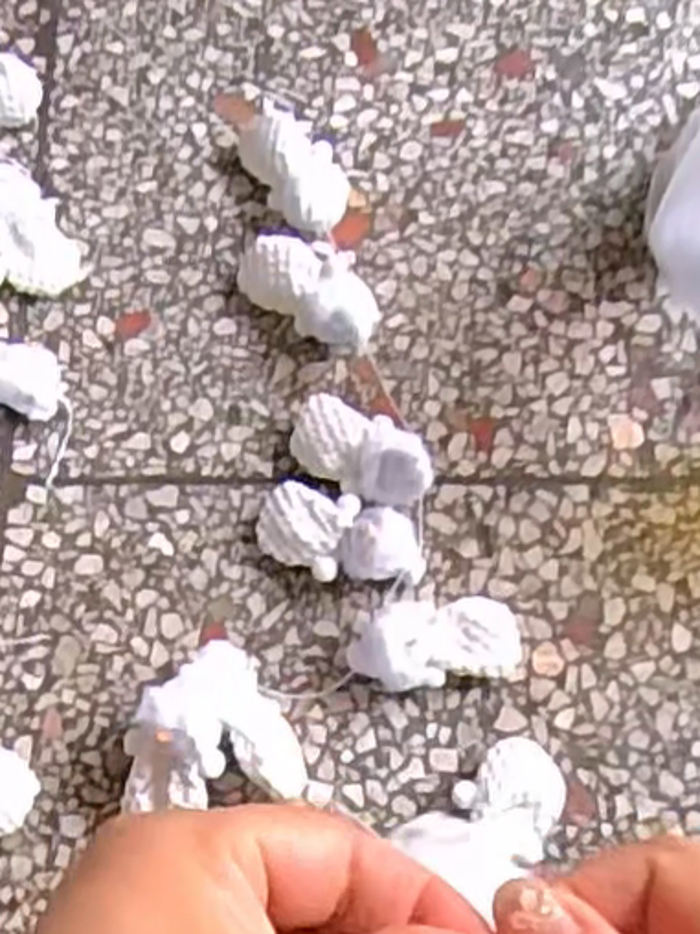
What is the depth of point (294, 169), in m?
0.70
